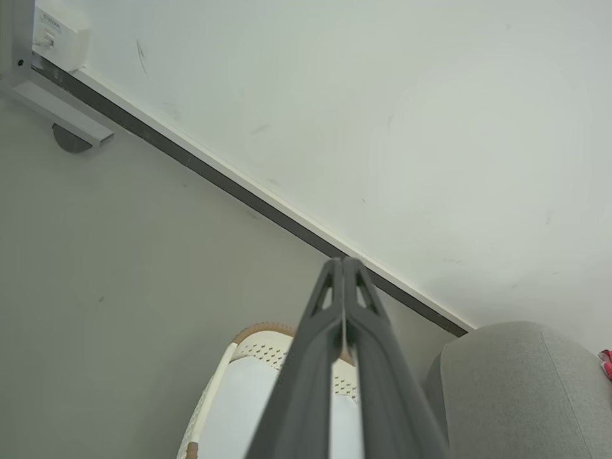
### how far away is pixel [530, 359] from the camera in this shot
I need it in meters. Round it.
0.51

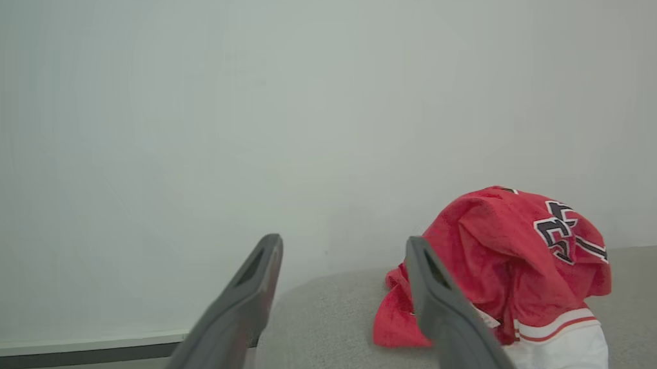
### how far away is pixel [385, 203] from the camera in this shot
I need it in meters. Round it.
0.70

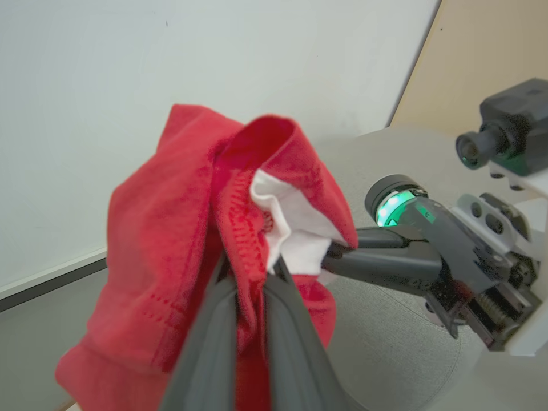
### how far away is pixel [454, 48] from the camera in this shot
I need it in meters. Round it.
1.43

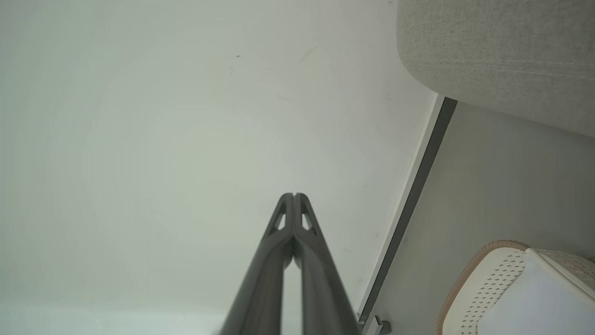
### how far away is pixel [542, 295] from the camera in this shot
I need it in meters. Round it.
0.35

